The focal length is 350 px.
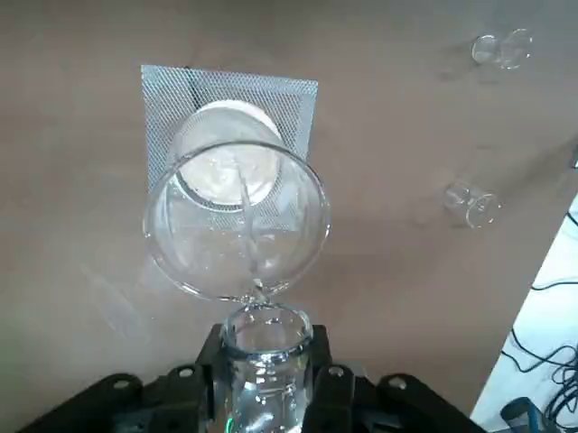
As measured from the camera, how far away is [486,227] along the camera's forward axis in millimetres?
552

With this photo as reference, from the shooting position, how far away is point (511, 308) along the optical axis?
65.9 cm

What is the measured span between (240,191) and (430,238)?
1.184 ft

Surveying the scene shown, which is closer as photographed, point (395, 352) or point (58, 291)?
point (58, 291)

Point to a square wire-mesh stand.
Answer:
(298,99)

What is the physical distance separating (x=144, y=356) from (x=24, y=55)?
16.01 inches

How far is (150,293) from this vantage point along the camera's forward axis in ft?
1.537

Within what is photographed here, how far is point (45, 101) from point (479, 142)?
20.50 inches

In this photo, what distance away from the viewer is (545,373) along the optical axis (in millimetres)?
876

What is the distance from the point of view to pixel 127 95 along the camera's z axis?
35.8 cm

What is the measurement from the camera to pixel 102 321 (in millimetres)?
472

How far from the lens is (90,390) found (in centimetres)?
10.0

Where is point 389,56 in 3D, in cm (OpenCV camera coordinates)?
(11.4, -18.6, 40.0)

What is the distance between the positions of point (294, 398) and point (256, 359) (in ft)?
0.078

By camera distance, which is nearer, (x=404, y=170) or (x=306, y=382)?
(x=306, y=382)

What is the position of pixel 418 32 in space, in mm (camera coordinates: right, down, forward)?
(146, -212, 395)

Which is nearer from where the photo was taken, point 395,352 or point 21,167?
point 21,167

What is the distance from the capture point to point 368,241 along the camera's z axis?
0.512 m
